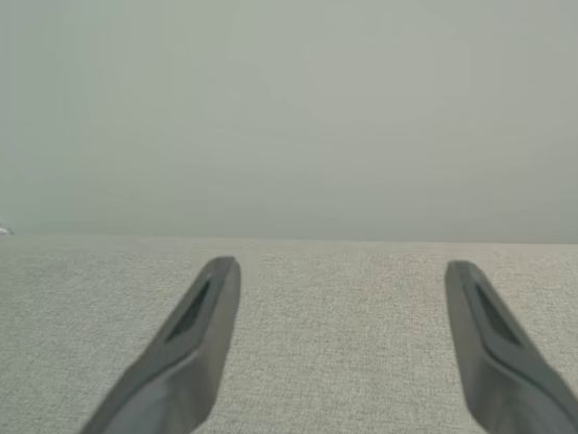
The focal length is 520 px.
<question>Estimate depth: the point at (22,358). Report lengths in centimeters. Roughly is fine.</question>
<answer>36 centimeters.</answer>
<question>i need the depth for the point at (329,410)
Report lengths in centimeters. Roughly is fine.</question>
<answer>29 centimeters.</answer>
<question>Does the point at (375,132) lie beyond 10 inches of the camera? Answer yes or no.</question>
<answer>Yes.</answer>
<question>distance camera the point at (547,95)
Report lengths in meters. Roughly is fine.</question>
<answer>0.60 meters.</answer>
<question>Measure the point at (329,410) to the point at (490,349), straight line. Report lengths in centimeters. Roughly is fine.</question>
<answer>22 centimeters.</answer>
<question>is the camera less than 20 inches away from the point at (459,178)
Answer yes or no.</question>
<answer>No.</answer>
